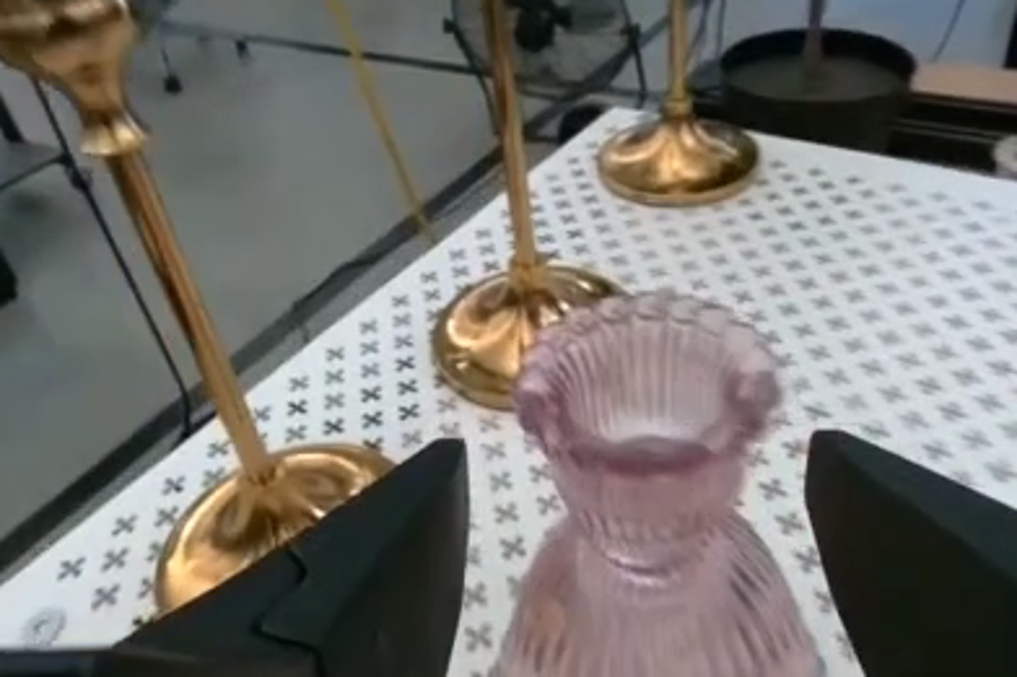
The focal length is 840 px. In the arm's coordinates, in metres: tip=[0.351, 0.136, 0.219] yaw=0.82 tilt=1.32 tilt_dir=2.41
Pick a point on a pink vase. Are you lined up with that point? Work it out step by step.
Pink vase: pixel (660, 667)
Where the gripper would land if it went straight down: (633, 493)
Error right in the picture ≈ 0.004 m
Error up in the picture ≈ 0.003 m
Picture right, in the arm's axes = (cos(yaw), sin(yaw)) = (cos(0.82), sin(0.82)) = (0.682, 0.731)
Picture up, in the arm's axes = (-sin(yaw), cos(yaw)) = (-0.731, 0.682)
Move = error right × picture right + error up × picture up = 0.004 × (0.682, 0.731) + 0.003 × (-0.731, 0.682) = (0.001, 0.005) m
Target = tip + move = (0.351, 0.136) + (0.001, 0.005) = (0.352, 0.141) m
Length of the move = √(0.001² + 0.005²) = 0.005 m
Lined up (within 0.02 m)? 0.005 < 0.02, so yes
